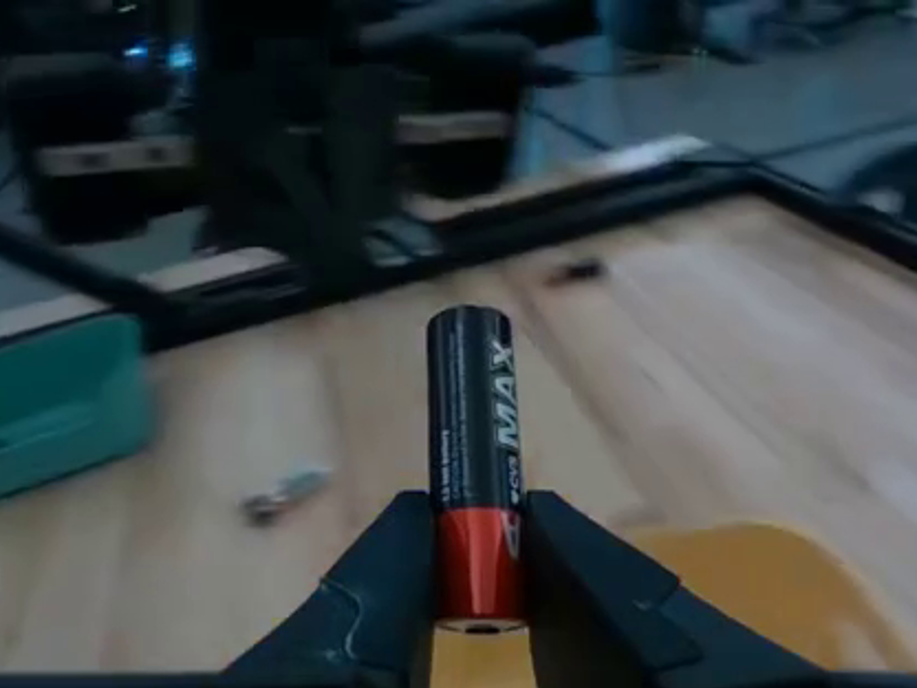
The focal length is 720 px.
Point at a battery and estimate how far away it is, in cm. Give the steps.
Pixel: (475, 431)
Endpoints: (472, 307), (480, 631)
Size in pixels = sqrt((480 - 472)^2 + (631 - 307)^2) = 324 px
Real size ≈ 5.1 cm
Depth = focal length * real size / size in pixels = 720 * 5.1 / 324 = 11.3 cm
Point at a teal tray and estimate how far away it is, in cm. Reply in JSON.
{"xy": [29, 411], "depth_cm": 51.6}
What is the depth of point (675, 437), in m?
0.385
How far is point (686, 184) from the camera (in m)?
0.619
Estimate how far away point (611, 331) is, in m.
0.480
